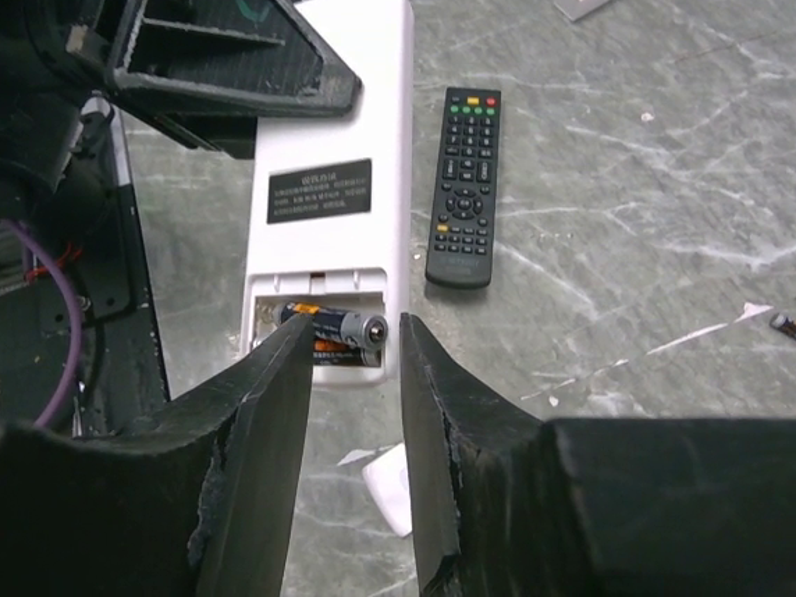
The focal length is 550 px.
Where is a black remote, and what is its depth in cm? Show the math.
Pixel: (461, 238)
Endpoints: (436, 186), (495, 191)
Apparent span = sqrt((495 - 436)**2 + (191 - 186)**2) = 59 px
True span ~ 4.5 cm
Depth = focal length * true span / apparent span = 550 * 4.5 / 59 = 41.9 cm
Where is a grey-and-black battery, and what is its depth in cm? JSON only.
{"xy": [365, 331], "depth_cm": 15.3}
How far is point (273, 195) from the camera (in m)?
0.179
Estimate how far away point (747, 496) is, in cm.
3.1
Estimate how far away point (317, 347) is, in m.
0.166
